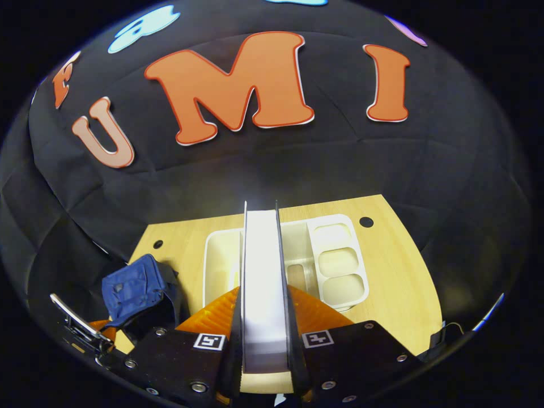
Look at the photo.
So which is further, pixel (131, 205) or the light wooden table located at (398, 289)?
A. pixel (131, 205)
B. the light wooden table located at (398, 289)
A
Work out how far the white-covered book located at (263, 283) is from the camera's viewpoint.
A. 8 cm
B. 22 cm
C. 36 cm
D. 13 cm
D
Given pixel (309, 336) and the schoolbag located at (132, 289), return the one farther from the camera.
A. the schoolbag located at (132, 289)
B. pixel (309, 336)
A
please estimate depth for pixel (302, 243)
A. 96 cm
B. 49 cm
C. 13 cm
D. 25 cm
B
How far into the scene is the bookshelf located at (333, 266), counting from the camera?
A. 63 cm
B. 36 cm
B
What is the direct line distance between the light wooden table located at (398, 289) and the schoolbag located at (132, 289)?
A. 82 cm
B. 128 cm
A
